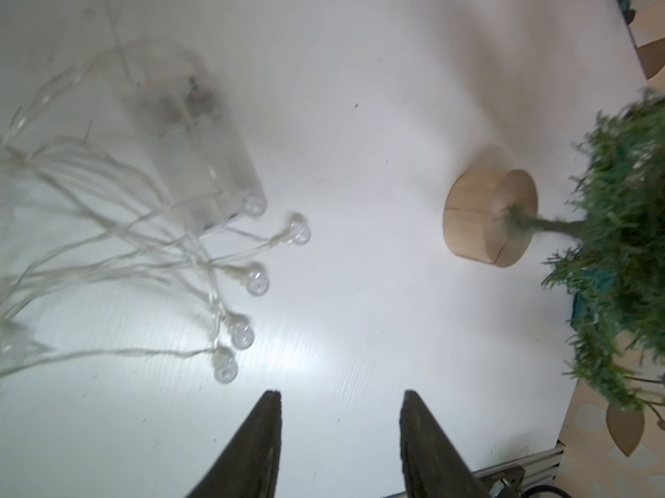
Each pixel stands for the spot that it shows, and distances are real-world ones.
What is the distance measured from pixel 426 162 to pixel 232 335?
0.746 feet

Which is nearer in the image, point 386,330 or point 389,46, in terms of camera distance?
point 389,46

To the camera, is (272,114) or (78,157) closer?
(78,157)

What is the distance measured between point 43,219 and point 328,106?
0.606 ft

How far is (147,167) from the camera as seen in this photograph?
16.9 cm

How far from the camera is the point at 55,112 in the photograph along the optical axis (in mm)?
147

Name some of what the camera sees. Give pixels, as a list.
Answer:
- string lights (139,241)

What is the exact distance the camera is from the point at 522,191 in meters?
0.273

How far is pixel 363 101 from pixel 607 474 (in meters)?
0.858

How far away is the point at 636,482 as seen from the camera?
1.739 ft

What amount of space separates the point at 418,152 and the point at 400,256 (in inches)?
3.77

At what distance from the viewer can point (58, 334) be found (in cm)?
16.4

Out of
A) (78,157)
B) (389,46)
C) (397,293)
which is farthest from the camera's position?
(397,293)

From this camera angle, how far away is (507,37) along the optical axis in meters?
0.296

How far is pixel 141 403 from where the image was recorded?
0.190 meters

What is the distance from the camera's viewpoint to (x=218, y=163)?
186 mm

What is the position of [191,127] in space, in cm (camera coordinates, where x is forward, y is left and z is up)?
(17.6, 8.7, 7.1)

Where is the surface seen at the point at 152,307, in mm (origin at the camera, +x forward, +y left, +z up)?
(183, 115, -35)
